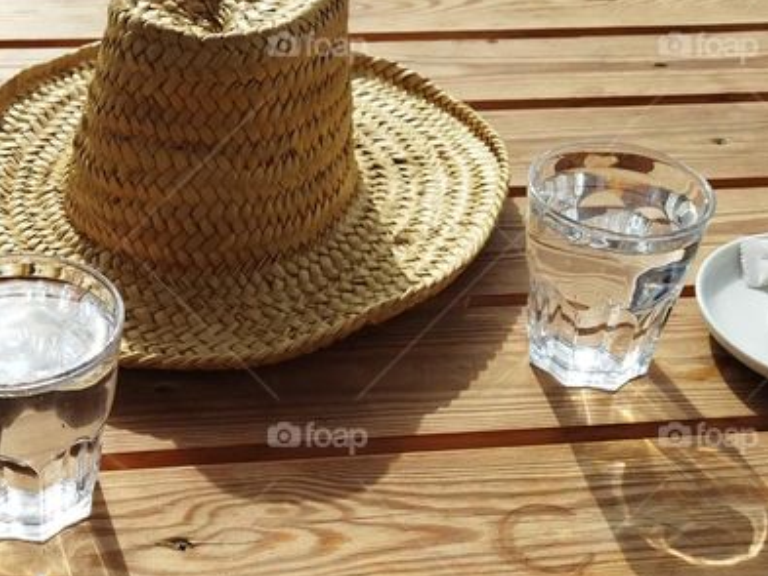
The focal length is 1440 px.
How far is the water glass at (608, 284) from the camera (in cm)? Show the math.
Endpoints: (613, 145), (613, 392)
Real size ≈ 17.2 cm
Size in the image = 392 - 145 = 247 px
Depth = focal length · real size / size in the image = 1440 · 17.2 / 247 = 100.3 cm
